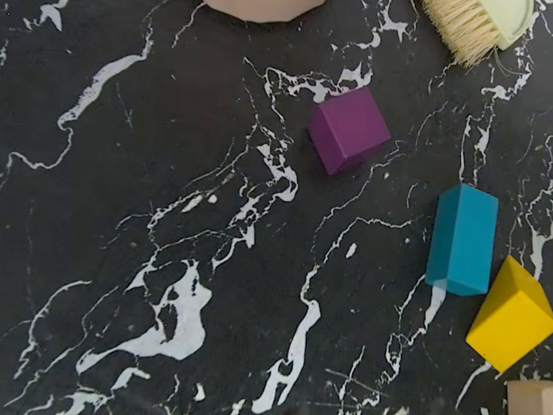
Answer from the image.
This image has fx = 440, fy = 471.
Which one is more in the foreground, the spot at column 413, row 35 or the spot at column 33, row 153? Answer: Looking at the spot at column 413, row 35 and the spot at column 33, row 153, what sits nearer the lens is the spot at column 33, row 153.
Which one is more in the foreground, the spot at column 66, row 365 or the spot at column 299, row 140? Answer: Looking at the spot at column 66, row 365 and the spot at column 299, row 140, what sits nearer the lens is the spot at column 66, row 365.
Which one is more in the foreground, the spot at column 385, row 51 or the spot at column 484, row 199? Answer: Looking at the spot at column 385, row 51 and the spot at column 484, row 199, what sits nearer the lens is the spot at column 484, row 199.
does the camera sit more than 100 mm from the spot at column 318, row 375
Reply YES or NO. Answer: YES.
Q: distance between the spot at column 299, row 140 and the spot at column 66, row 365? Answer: The estimated distance from the spot at column 66, row 365 to the spot at column 299, row 140 is 138 mm.
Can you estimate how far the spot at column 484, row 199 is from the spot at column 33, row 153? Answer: The spot at column 33, row 153 and the spot at column 484, row 199 sit about 217 mm from each other.
